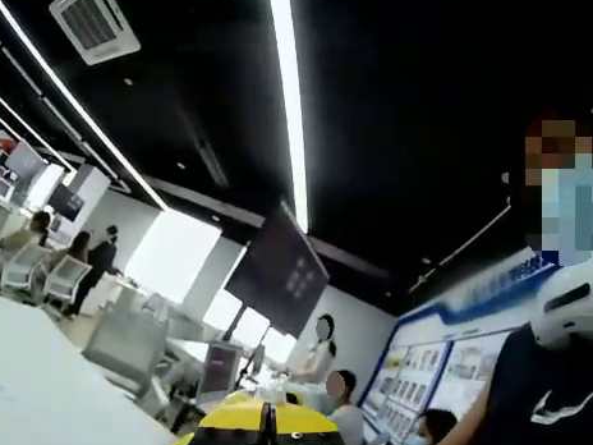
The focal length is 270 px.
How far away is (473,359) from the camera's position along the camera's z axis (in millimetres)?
1541

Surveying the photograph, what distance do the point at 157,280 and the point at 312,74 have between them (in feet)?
15.395

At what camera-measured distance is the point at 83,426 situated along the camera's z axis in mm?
355

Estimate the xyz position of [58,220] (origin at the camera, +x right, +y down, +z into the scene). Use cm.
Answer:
(-310.2, -21.4, 256.0)

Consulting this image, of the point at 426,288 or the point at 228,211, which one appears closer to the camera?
the point at 426,288

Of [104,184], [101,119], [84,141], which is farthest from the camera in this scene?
[104,184]

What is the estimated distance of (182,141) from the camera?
3.345 metres

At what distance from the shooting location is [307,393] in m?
0.233

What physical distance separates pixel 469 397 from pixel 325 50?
8.297 feet

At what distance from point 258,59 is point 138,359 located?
7.517ft

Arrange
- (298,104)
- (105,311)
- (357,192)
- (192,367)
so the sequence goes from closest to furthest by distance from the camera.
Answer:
(105,311) < (298,104) < (192,367) < (357,192)

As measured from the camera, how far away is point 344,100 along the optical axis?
1935 mm

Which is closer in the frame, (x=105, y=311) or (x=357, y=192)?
(x=105, y=311)

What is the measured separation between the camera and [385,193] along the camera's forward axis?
270.2 centimetres

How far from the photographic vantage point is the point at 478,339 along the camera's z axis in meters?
1.643

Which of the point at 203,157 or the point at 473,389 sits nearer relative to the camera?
the point at 473,389

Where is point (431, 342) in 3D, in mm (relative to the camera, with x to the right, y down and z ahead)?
(1539, 1235, 2527)

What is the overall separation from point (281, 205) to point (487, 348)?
1.794m

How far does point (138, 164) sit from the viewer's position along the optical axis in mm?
4393

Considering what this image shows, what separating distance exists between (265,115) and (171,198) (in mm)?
3594

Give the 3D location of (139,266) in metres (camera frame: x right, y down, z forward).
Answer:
(-3.229, 0.808, 4.885)

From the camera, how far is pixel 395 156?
2.215m

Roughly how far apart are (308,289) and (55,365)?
106.1 cm
